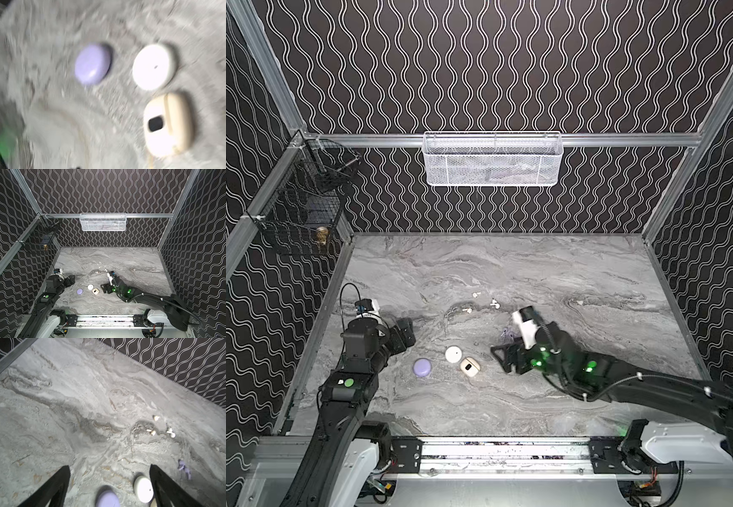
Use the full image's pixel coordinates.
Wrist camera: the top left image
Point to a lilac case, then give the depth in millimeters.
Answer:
[93,63], 305 millimeters

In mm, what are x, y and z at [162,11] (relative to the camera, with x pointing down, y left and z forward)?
(-86, -62, 283)

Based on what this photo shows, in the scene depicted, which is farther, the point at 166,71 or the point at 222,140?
the point at 166,71

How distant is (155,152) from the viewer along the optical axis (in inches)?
8.78

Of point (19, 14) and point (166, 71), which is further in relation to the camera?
point (19, 14)

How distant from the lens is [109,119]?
0.291 meters

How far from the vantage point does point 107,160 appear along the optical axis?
0.278 meters

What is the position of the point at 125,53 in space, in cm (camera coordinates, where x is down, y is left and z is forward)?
(-3.7, -1.7, 30.4)

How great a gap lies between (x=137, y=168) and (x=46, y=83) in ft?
0.642

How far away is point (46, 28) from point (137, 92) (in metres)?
0.229

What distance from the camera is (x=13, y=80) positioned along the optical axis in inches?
17.41

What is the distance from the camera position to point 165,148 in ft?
0.712

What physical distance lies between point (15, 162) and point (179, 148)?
0.243 metres

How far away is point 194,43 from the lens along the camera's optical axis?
0.242 metres

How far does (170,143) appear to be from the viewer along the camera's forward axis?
0.213 m

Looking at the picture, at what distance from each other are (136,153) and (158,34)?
0.419 ft

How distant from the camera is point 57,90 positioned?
365mm

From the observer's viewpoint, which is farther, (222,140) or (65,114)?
(65,114)

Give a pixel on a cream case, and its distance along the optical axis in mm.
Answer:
(168, 123), 216 mm
